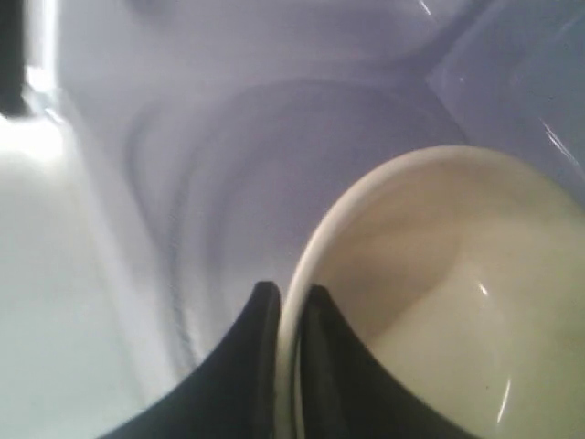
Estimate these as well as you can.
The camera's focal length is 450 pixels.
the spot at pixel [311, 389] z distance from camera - 79 mm
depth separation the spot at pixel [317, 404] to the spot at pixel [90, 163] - 151 mm
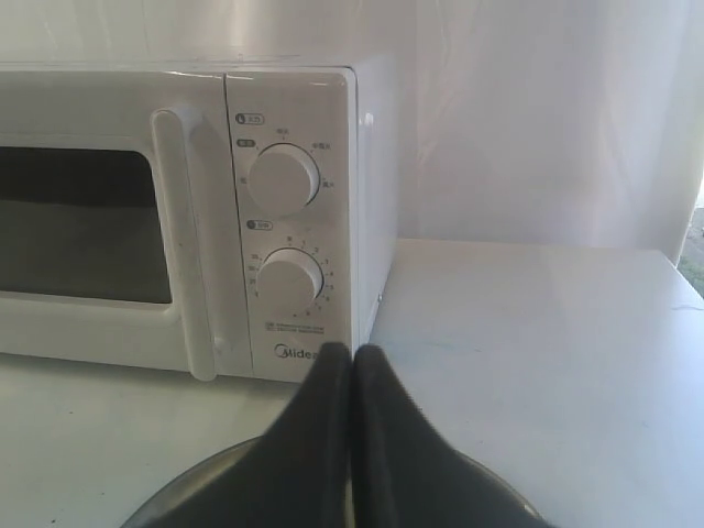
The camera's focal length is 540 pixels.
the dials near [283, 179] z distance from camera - 319 mm
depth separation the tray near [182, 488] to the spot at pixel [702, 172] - 264 mm
